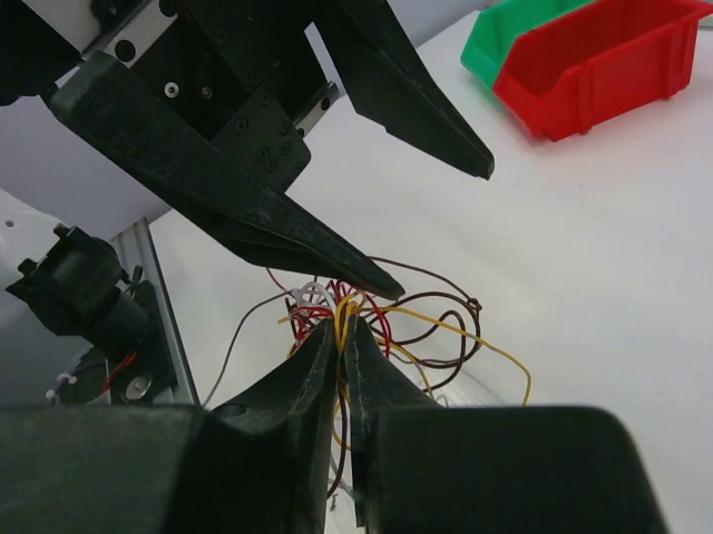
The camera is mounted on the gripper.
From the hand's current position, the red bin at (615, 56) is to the right.
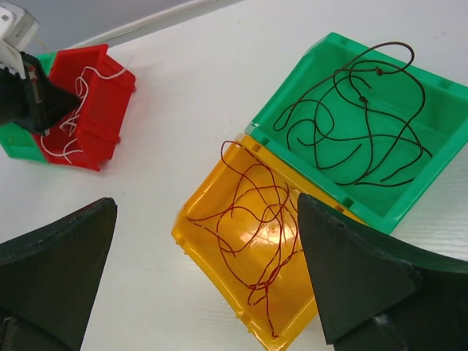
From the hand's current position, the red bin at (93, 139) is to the left.
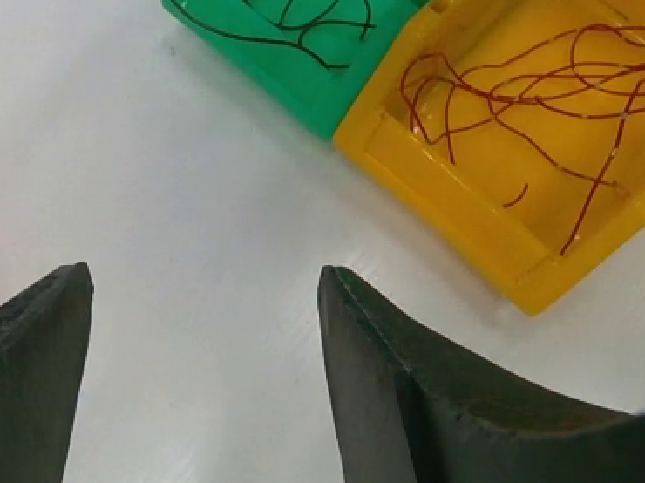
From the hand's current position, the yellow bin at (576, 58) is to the right.
